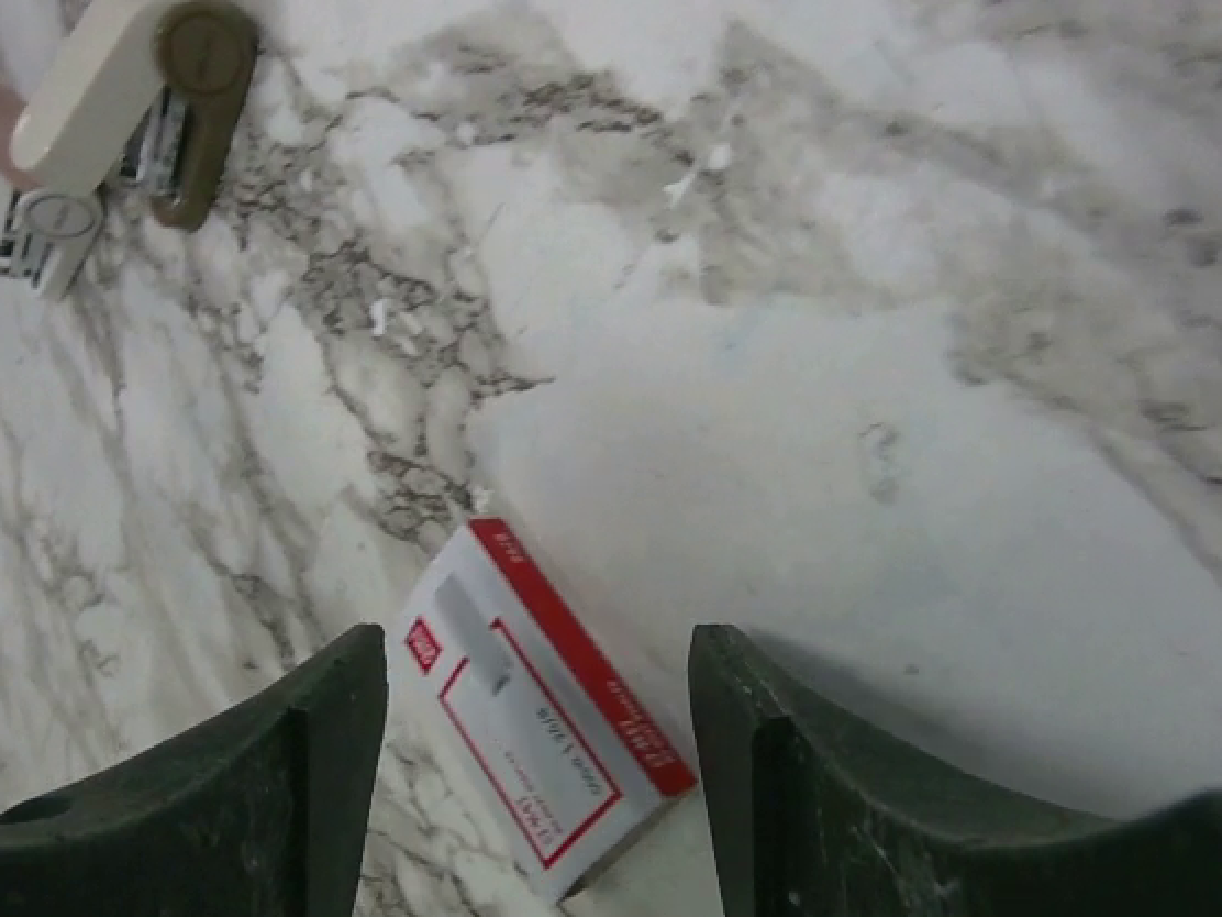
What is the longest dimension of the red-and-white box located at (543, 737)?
Maybe 6.8 centimeters.
